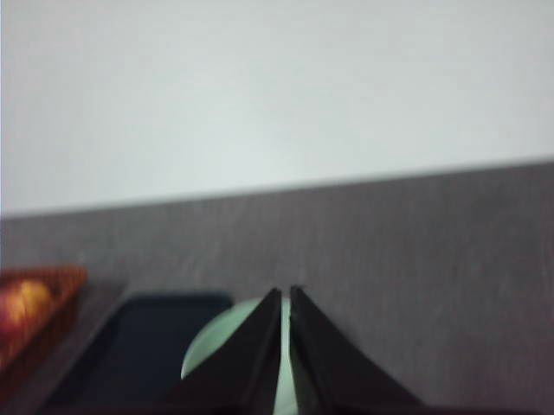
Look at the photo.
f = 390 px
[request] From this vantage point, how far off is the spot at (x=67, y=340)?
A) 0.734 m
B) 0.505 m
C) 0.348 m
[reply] B
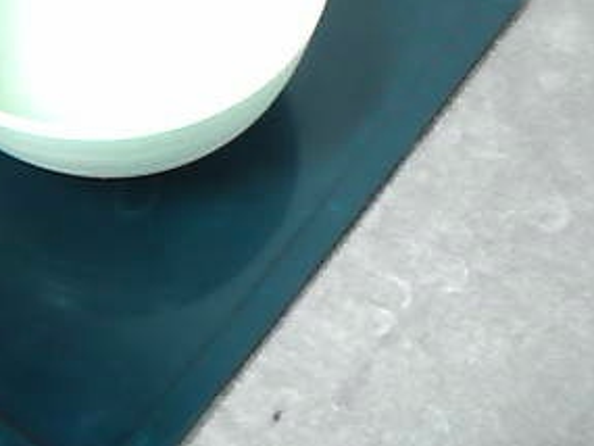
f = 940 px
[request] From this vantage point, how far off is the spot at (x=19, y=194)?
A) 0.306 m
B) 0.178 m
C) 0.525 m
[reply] A
